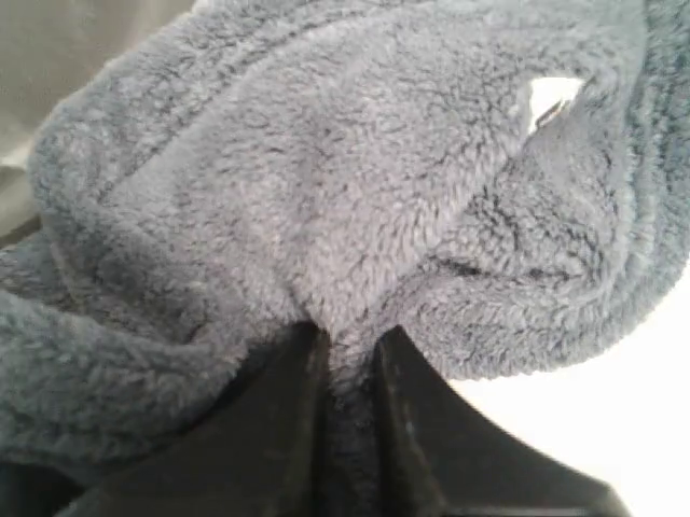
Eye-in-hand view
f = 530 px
**Question:** How far is the spot at pixel <106, 361> from where the picture was taken, in cm? Leave out the unit.
**Answer:** 9.5

**Question:** Please tell me the depth of the spot at pixel <410, 391> as seen from the camera. (in cm) Leave out the unit.
**Answer:** 8.4

**Question:** Which has more distance from the camera: the spot at pixel <125, 36> or the spot at pixel <344, 135>?
**Answer:** spot at pixel <125, 36>

